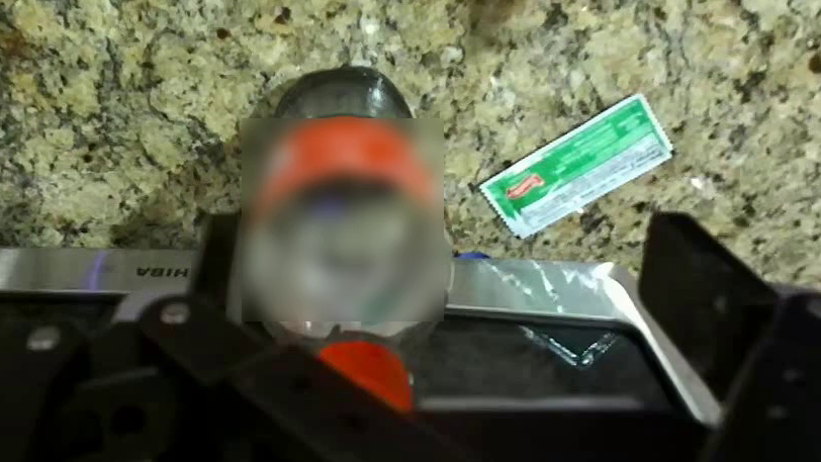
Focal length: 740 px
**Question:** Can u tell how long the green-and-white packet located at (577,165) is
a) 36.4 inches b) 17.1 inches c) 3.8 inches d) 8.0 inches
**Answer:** c

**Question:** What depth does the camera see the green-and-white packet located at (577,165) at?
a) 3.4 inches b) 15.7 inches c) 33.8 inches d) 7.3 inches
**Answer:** b

